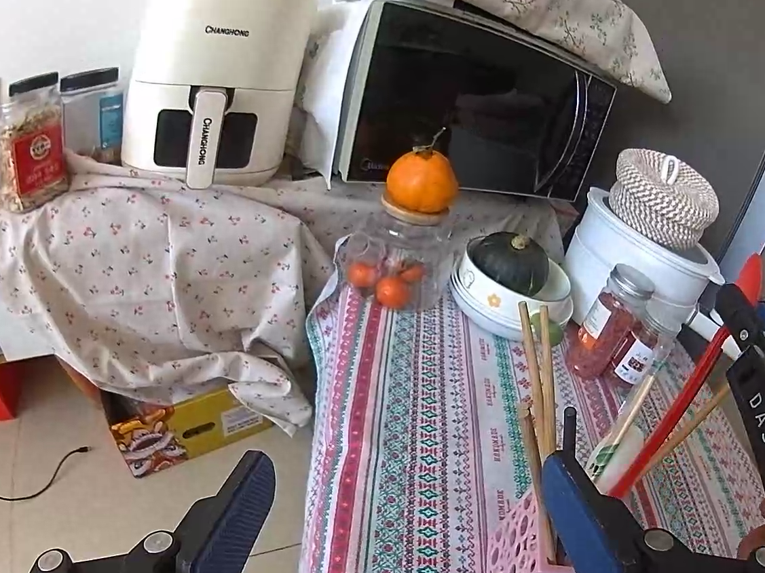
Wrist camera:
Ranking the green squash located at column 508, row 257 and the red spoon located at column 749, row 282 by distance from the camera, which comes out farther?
Farther: the green squash
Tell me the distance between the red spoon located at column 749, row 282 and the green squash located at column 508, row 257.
It's about 33.4 cm.
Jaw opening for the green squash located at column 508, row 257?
I'd estimate 10.1 cm.
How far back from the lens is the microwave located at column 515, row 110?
Roughly 53.3 cm from the viewpoint.
